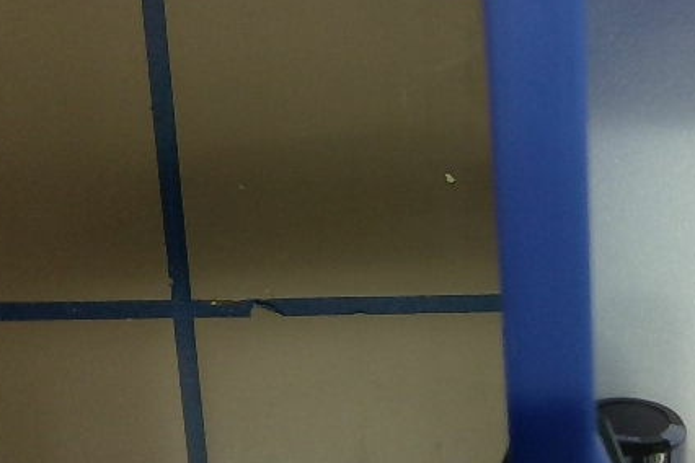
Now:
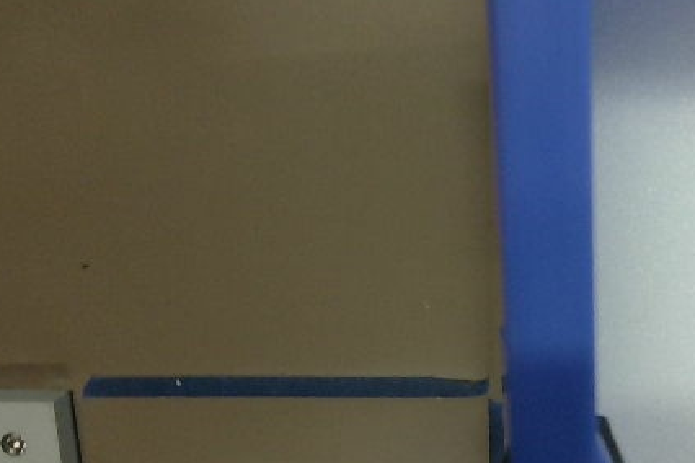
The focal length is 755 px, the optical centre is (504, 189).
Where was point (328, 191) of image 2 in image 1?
out of view
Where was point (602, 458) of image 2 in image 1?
on the gripper
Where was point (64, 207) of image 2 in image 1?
out of view
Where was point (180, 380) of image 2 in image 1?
out of view
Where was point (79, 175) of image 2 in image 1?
out of view
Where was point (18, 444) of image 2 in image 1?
out of view
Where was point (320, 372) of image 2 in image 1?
out of view
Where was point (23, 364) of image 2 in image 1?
out of view
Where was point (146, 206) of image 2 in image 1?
out of view
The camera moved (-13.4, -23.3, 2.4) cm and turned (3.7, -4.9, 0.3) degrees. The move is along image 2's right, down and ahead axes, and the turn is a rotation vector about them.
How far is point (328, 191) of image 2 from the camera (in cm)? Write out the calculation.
Same point in image 1: out of view, so can't triangulate
Depth ≈ 32.2 cm
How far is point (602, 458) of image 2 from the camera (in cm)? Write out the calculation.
Same point in image 1: it moves with the camera, so can't triangulate
Depth ≈ 11.3 cm
